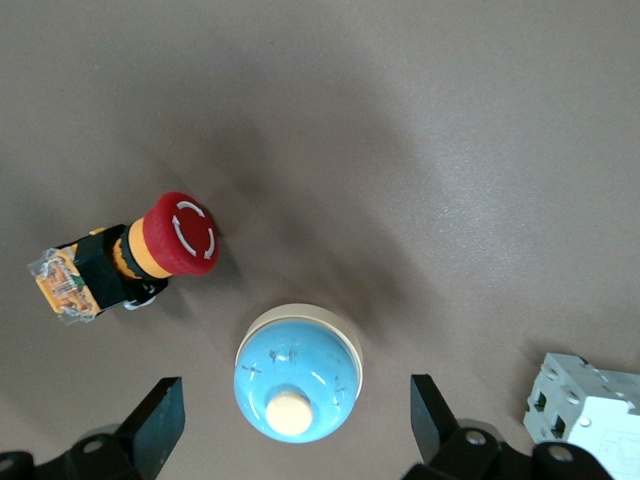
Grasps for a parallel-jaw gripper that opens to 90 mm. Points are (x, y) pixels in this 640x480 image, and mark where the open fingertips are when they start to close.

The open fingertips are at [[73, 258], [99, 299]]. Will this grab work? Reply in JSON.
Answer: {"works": false, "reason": "too_narrow"}

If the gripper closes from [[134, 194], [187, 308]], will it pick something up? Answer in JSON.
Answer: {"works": true}

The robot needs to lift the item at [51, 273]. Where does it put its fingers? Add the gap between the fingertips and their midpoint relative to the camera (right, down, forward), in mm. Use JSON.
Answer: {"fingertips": [[107, 197], [171, 315]], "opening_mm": 63, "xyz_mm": [-88, 8, 185]}

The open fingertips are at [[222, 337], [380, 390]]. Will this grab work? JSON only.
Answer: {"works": true}

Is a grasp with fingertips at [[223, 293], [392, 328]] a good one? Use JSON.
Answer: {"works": false, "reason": "slips"}

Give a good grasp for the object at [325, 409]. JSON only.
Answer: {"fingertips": [[217, 340], [385, 386]]}

